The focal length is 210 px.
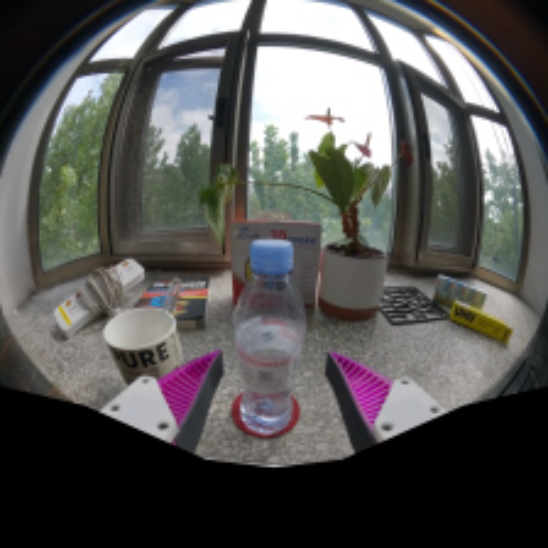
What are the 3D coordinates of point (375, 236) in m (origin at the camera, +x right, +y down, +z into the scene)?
(0.435, -0.160, 0.840)

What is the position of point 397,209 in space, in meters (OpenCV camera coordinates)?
(0.529, -0.275, 0.780)

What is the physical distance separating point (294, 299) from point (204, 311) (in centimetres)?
33.6

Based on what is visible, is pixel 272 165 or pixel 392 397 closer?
pixel 392 397

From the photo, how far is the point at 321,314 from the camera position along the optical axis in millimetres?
500

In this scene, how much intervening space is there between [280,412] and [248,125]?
0.861 m

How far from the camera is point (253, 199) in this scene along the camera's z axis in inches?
30.99

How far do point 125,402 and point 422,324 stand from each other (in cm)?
57.8

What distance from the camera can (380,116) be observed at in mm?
659

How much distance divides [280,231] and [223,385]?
339mm

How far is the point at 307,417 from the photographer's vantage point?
228 millimetres

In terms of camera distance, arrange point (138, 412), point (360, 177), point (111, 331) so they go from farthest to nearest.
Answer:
point (360, 177) → point (111, 331) → point (138, 412)

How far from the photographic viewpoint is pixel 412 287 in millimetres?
664

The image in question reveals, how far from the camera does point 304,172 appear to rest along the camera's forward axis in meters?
0.752

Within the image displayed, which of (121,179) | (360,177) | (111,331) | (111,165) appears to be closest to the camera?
(111,331)

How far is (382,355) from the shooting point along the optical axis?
13.37 inches

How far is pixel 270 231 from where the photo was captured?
1.567 feet

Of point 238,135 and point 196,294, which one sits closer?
point 196,294

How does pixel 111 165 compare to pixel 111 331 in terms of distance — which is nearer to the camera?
pixel 111 331

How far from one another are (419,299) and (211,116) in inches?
39.28

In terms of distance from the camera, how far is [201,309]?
45.5 cm

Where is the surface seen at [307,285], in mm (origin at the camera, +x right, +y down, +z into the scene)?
(80, 29, 519)

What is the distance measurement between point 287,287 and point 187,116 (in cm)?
88.1
